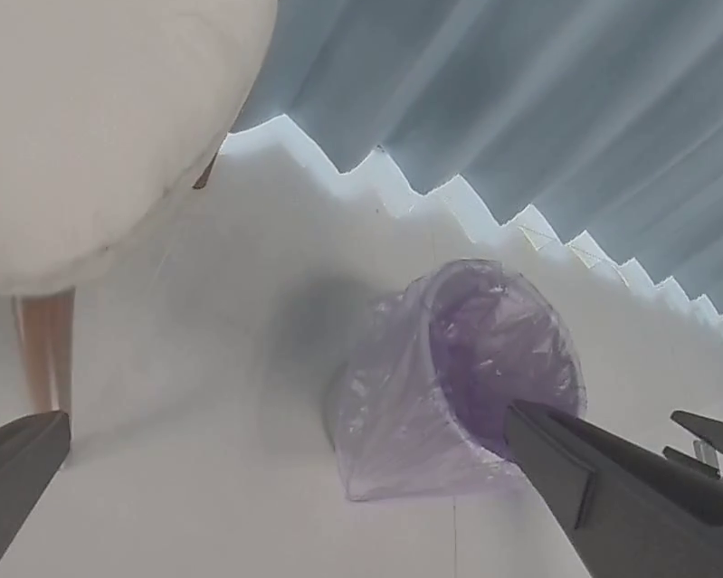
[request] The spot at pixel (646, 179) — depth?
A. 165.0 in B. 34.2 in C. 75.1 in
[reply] B
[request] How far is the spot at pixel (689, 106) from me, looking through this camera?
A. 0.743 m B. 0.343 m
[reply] A
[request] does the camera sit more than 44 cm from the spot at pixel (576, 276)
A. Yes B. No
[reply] A
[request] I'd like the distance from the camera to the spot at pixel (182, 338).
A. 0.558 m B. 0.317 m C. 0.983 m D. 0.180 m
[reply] A
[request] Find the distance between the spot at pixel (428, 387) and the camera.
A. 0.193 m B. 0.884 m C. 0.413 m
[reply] C
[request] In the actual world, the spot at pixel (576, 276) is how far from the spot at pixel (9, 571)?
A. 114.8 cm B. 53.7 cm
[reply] A
